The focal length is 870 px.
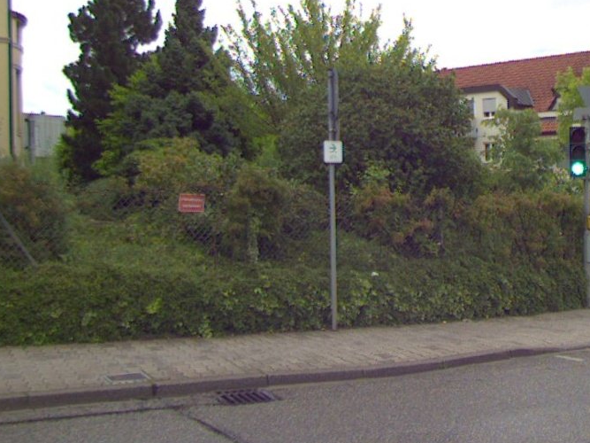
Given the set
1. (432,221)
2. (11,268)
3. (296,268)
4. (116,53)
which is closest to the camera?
(11,268)

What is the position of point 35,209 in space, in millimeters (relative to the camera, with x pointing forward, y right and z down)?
(10139, -2832, -139)

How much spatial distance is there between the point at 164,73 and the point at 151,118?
157 centimetres

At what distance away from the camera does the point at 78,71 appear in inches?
914

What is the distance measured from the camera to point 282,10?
1653 centimetres

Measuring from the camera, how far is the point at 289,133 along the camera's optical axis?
13147 millimetres

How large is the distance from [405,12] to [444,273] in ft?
24.9

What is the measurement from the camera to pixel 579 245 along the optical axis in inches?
552

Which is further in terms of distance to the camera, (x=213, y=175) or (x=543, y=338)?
(x=213, y=175)

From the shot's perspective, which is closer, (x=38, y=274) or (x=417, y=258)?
(x=38, y=274)

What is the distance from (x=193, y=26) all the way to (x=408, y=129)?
29.5ft

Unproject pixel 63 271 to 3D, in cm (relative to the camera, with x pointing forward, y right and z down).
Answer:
(947, -237, 49)

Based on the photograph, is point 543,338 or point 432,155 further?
point 432,155

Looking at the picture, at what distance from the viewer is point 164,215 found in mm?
12307

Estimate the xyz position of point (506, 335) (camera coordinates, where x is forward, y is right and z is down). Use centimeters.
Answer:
(993, 245, 127)

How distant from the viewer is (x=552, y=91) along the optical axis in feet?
183

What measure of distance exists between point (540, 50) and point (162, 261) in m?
54.9

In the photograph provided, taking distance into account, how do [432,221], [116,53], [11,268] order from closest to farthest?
[11,268], [432,221], [116,53]

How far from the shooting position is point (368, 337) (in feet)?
31.6

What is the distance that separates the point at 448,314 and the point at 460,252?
3.24 feet

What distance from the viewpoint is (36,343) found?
9.10 meters

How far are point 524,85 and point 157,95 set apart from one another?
42823 mm

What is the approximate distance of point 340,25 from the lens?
1726cm
